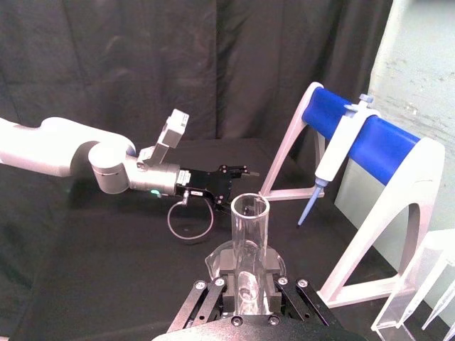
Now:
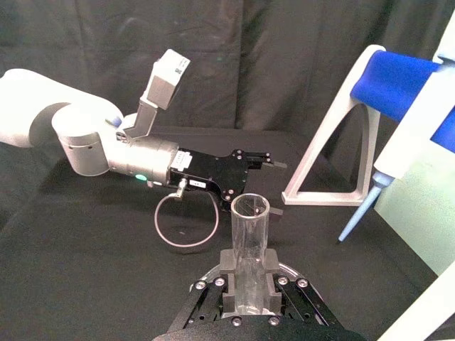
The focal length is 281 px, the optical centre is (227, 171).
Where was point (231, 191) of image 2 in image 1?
[221, 196]
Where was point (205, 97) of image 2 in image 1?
[189, 115]
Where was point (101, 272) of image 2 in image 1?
[133, 263]
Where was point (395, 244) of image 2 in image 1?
[343, 223]
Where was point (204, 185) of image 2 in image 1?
[201, 194]
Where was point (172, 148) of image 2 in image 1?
[176, 170]
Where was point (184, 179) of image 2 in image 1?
[187, 191]
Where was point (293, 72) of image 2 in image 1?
[261, 89]
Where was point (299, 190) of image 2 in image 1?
[271, 189]
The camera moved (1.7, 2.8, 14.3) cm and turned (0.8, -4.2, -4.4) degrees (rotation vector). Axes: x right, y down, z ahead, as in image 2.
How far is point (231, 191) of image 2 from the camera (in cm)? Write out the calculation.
Same point in image 1: (221, 196)
Lens distortion: small
With the camera's turn undone = (221, 196) rotated by (-0.8, 4.2, 4.4) degrees = (240, 200)
Disparity in x = 240 - 231 = 9 px, too small to triangulate
Depth ≈ 34.1 cm
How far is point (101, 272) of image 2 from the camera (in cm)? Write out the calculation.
Same point in image 1: (133, 263)
Lens distortion: small
With the camera's turn undone = (133, 263) rotated by (-0.8, 4.2, 4.4) degrees = (148, 259)
Disparity in x = 148 - 101 = 47 px
Pixels from centre = 148 - 227 = -79 px
Depth = (focal length · move right - pixels from centre · move ahead) / disparity = (281 · 1.7 - (-79) · 14.3) / 47 = (477.7 - (-1129.7)) / 47 = 1607.4 / 47 = 34.2 cm
